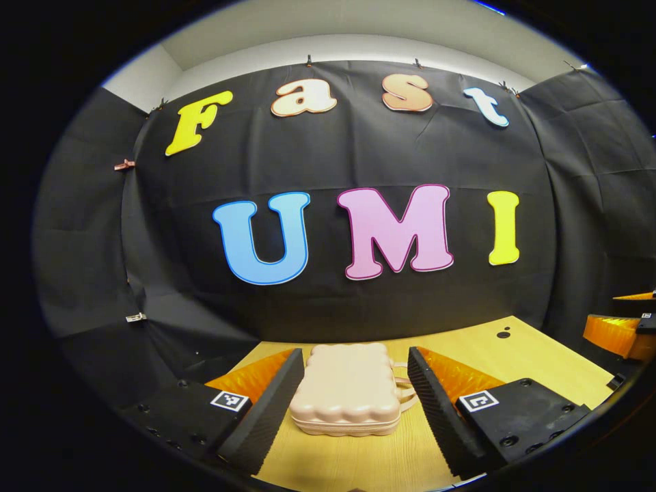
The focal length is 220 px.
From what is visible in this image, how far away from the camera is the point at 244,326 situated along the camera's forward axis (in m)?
0.809

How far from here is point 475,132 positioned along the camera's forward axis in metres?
0.614

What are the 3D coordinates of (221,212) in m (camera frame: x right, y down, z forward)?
(-0.387, -0.133, 0.721)

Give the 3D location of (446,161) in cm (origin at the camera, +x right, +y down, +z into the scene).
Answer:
(40.0, -34.2, 64.0)

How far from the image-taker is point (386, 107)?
25.36 inches

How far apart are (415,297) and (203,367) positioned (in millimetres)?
947

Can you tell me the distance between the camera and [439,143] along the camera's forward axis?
2.090 feet

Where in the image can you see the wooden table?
[534, 362]

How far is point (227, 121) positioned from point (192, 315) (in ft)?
2.957

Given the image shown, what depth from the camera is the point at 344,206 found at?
0.690 meters

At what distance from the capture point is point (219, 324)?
32.01 inches

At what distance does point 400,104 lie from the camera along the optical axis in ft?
2.109

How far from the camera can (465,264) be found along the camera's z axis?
0.679 m

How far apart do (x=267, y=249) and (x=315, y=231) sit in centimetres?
17.5

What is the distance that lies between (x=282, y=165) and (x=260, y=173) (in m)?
0.084

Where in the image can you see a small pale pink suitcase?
[347,389]
